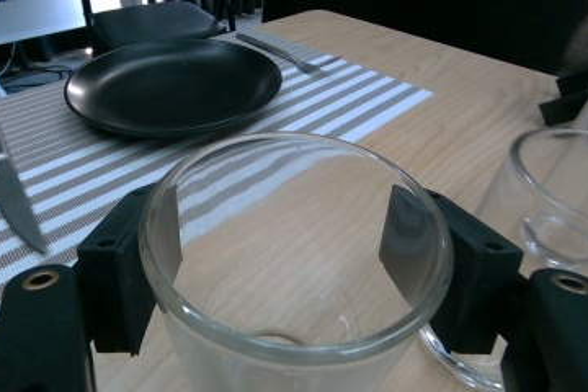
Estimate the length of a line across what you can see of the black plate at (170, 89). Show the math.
Real size: about 20.4 cm
Opposite edges: (66, 95), (279, 82)
Size in the image = sqrt((279 - 66)^2 + (95 - 82)^2) = 213 px
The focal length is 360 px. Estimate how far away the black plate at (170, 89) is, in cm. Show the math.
Depth = focal length * real size / size in the image = 360 * 20.4 / 213 = 34.5 cm
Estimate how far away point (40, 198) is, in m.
0.263
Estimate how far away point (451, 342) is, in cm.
7.7
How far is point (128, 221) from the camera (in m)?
0.080
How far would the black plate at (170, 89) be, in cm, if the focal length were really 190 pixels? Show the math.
Depth = focal length * real size / size in the image = 190 * 20.4 / 213 = 18.2 cm
